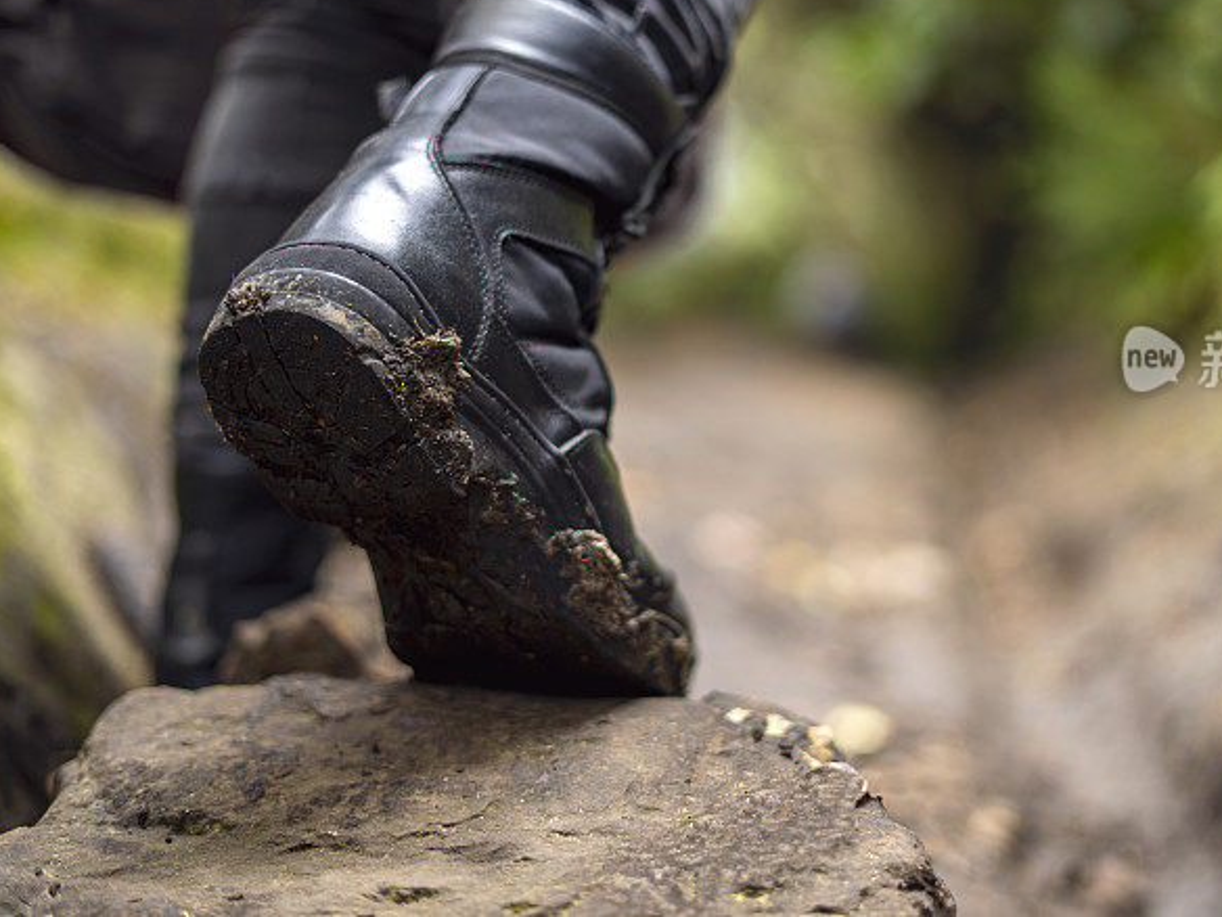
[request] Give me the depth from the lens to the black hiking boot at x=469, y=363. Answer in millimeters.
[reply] 752 mm
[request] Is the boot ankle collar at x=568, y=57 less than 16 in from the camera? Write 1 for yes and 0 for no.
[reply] 0
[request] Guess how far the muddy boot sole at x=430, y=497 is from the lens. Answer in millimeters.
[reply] 739 mm
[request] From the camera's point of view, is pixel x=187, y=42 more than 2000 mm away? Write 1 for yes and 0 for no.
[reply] 0
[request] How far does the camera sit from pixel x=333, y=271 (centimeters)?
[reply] 72.3 cm
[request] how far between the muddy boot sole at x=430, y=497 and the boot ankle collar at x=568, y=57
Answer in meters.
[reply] 0.202 m
